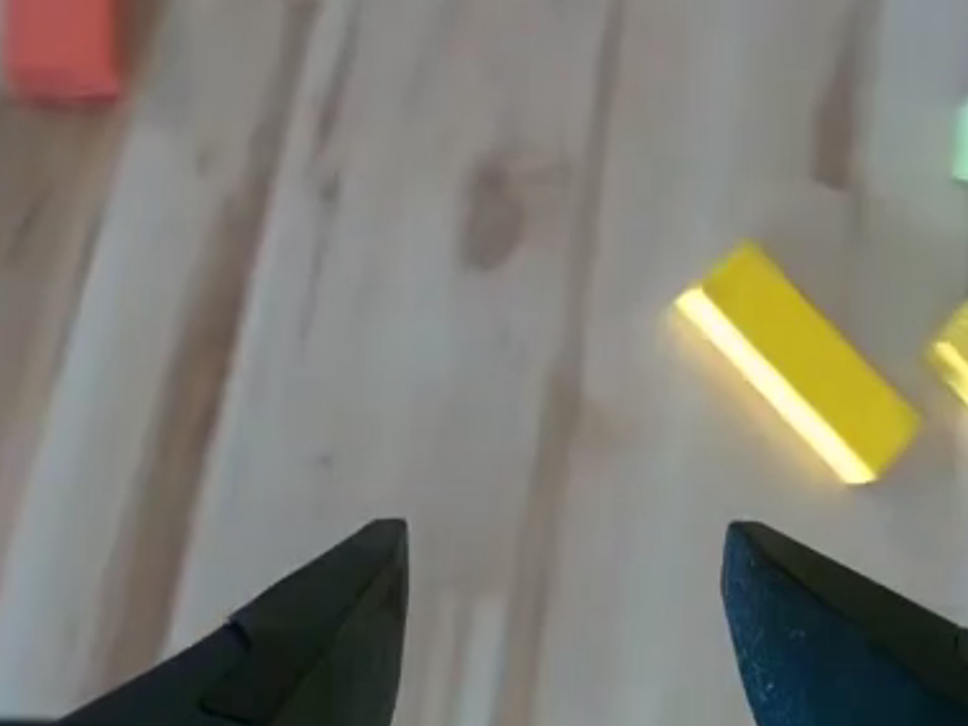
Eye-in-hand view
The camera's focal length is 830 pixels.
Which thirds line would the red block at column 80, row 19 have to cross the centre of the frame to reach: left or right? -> right
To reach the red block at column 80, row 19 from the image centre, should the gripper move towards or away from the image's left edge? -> towards
